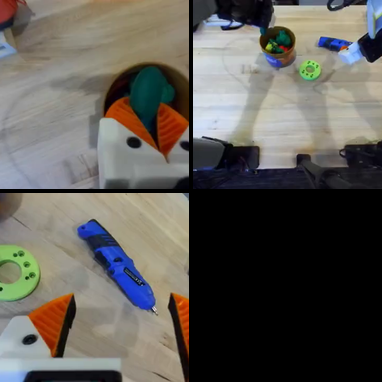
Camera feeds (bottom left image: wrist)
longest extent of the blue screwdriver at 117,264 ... 22.1 cm
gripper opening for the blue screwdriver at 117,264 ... 5.2 cm
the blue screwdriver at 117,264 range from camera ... 35.2 cm
